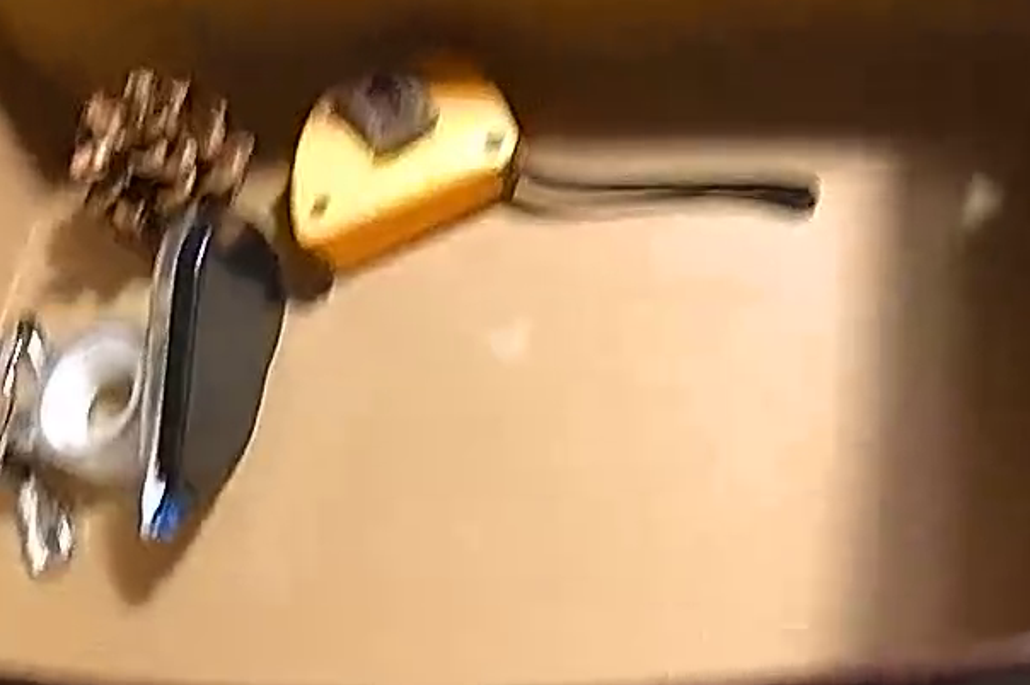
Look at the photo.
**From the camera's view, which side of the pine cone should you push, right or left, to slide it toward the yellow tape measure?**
left

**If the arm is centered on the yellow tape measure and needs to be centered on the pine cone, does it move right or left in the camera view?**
left

